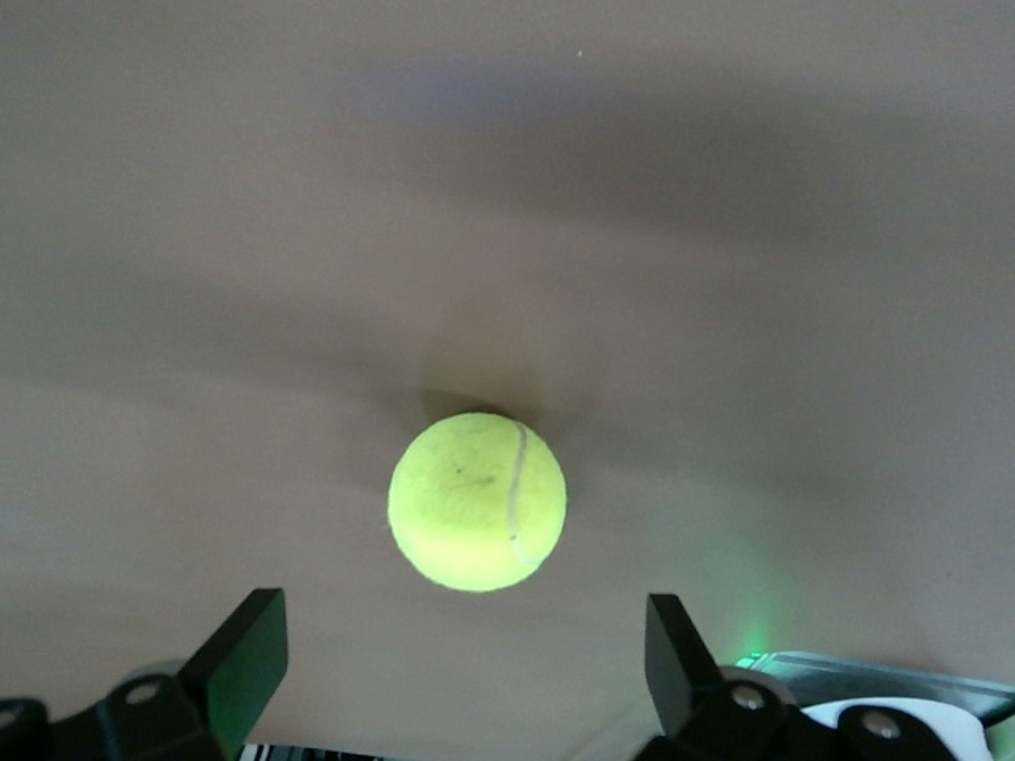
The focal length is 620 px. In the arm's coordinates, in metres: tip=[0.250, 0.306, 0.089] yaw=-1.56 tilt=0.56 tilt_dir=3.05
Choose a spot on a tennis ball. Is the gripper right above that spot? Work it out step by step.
Tennis ball: at (478, 495)
Going straight down, the gripper lands at: (488, 449)
Error right in the image ≈ -0.003 m
Error up in the image ≈ -0.009 m
Image right, in the arm's axes = (cos(yaw), sin(yaw)) = (cos(-1.56), sin(-1.56)) = (0.011, -1.000)
Image up, in the arm's axes = (-sin(yaw), cos(yaw)) = (1.000, 0.011)
Move = error right * image right + error up * image up = -0.003 * (0.011, -1.000) + (-0.009) * (1.000, 0.011) = (-0.009, 0.003) m
New position = tip + move = (0.250, 0.306) + (-0.009, 0.003) = (0.241, 0.309) m
Length of the move = sqrt((-0.009)^2 + 0.003^2) = 0.009 m
Lined up (within 0.02 m)? 0.009 < 0.02, so yes
